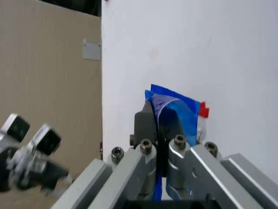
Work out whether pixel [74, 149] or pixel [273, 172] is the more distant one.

pixel [74, 149]

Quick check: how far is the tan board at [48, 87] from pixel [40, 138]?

~2.04 meters

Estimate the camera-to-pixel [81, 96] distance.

~2.24 meters

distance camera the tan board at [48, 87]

~2.00 meters

